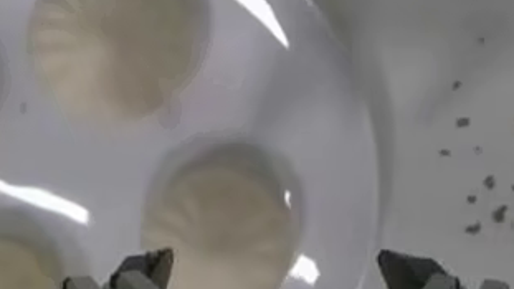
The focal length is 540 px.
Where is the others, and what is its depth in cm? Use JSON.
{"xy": [119, 33], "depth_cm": 27.1}
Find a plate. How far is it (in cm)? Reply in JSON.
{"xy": [356, 108], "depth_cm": 28.6}
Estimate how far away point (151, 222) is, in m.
0.300
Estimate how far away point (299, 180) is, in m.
0.304
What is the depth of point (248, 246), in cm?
30.6
